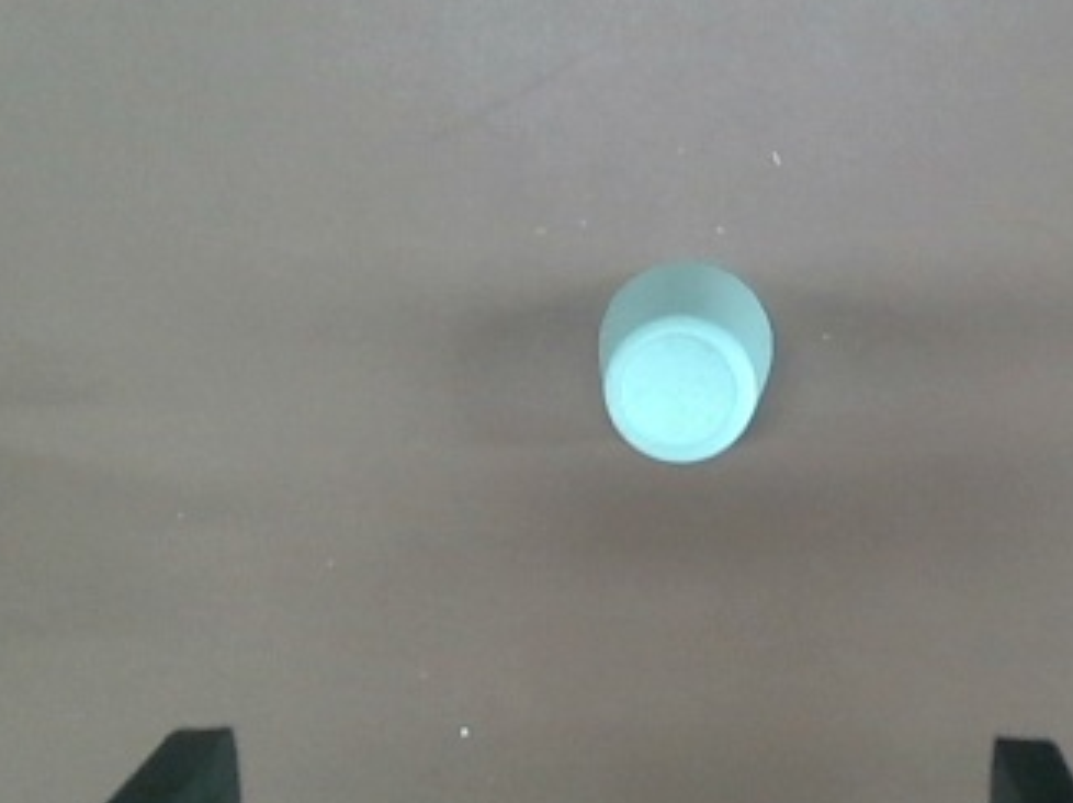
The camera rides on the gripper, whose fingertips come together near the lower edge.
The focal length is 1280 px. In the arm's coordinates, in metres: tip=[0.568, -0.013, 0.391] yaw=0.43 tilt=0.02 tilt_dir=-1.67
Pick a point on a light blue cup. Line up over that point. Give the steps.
Light blue cup: at (686, 330)
Spot straight below the gripper: (685, 353)
Gap right in the image ≈ 0.001 m
Gap up in the image ≈ 0.009 m
Image right, in the arm's axes = (cos(yaw), sin(yaw)) = (cos(0.43), sin(0.43)) = (0.909, 0.417)
Image up, in the arm's axes = (-sin(yaw), cos(yaw)) = (-0.417, 0.909)
Move = gap right × image right + gap up × image up = 0.001 × (0.909, 0.417) + 0.009 × (-0.417, 0.909) = (-0.003, 0.009) m
Target = tip + move = (0.568, -0.013) + (-0.003, 0.009) = (0.565, -0.004) m
Distance to move = √((-0.003)² + 0.009²) = 0.009 m
Lined up already (within 0.02 m)? 0.009 < 0.02, so yes
